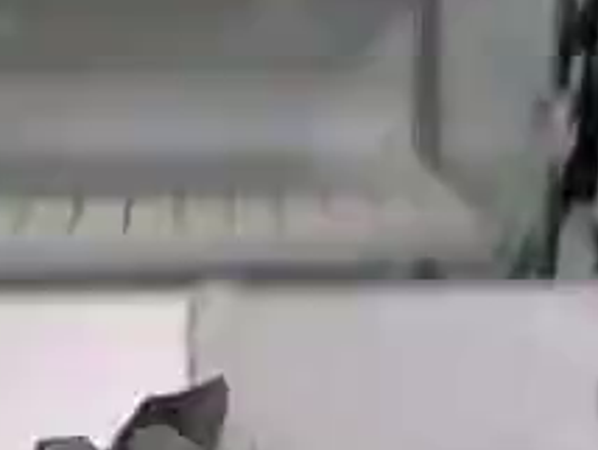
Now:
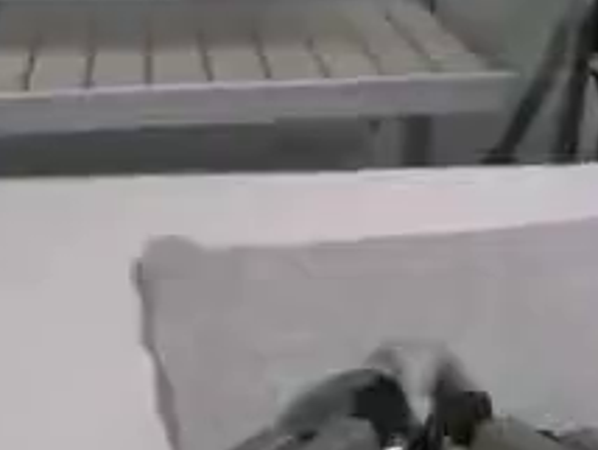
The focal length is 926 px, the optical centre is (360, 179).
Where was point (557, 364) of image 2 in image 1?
[487, 430]
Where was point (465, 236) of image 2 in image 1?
[428, 340]
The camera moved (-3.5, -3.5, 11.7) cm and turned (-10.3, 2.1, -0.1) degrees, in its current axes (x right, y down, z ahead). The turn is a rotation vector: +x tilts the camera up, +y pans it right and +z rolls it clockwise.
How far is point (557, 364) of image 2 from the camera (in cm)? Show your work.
Same point in image 1: (487, 430)
Lens distortion: small
Corrected for the turn = (487, 430) rotated by (10.3, -2.1, 0.1) degrees = (449, 257)
Parallax in x = 449 - 557 = -108 px
Pixels from centre = 449 - 360 = 89 px
Depth = (focal length * move right - pixels from centre * move ahead) / parallax = (926 * (-3.5) - 89 * 11.7) / (-108) = (-3241 - 1041.3) / (-108) = -4282.3 / (-108) = 39.7 cm
